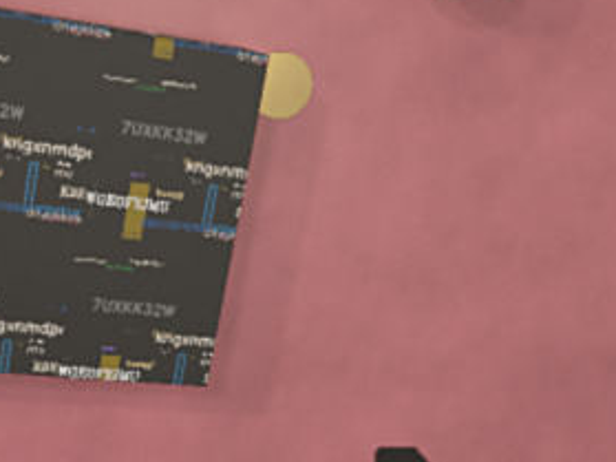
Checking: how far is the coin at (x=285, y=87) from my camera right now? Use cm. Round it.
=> 34
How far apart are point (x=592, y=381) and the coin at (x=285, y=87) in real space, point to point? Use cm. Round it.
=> 19
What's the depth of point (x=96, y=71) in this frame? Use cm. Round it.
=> 28
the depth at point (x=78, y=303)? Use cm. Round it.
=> 30
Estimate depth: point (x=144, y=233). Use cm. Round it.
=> 30
